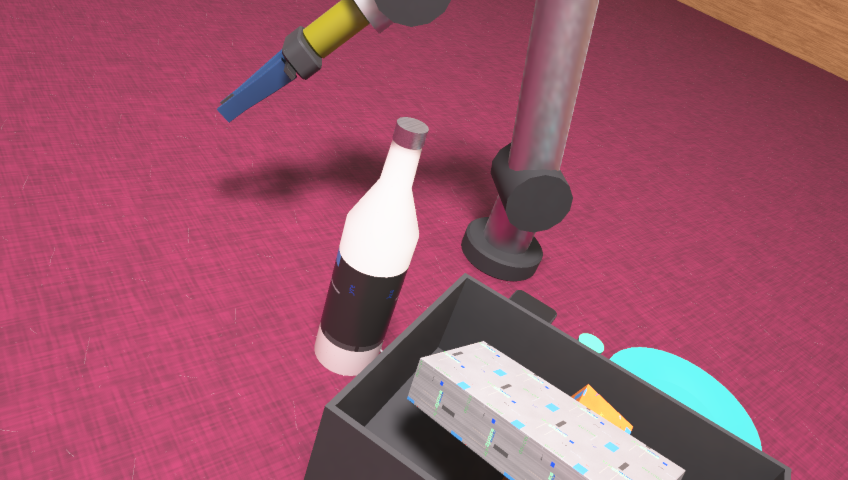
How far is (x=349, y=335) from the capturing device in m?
0.655

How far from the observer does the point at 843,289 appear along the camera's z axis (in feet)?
4.005

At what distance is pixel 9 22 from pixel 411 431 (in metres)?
1.097

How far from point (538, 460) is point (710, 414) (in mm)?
423

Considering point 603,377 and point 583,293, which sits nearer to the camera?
point 603,377

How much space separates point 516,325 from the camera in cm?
69.0

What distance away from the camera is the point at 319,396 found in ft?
2.160

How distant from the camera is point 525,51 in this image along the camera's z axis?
1.958 metres

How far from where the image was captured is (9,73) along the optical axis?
1002 millimetres

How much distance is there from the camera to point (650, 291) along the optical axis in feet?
3.326

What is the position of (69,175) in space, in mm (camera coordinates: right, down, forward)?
(-487, -89, 837)

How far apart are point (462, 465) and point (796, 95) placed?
8.555 feet

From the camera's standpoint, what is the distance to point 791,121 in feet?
7.188

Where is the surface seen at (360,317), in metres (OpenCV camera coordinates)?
(-0.067, 0.081, 0.639)

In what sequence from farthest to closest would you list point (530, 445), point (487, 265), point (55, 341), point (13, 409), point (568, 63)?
point (487, 265)
point (568, 63)
point (55, 341)
point (13, 409)
point (530, 445)

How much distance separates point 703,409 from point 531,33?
1.772 ft

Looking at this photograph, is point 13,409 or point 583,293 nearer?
point 13,409
